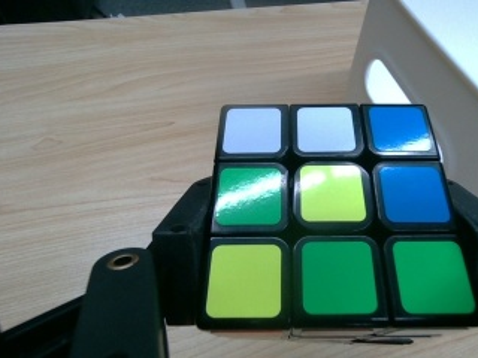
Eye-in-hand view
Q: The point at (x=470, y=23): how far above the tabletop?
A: Its height is 95 mm.
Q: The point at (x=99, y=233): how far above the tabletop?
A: It's 0 mm up.
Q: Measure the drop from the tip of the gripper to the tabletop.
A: The drop is 130 mm.
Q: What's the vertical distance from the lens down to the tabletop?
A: It's 227 mm up.
